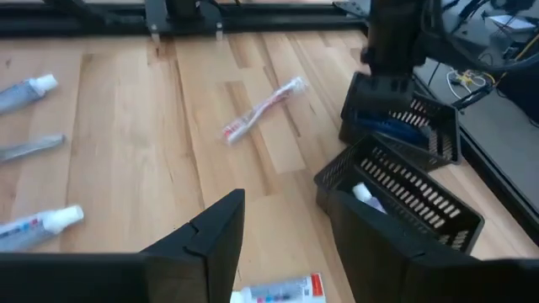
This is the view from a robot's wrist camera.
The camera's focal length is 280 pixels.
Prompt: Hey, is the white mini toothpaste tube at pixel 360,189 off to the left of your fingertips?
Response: nope

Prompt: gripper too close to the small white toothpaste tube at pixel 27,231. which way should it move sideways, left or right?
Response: right

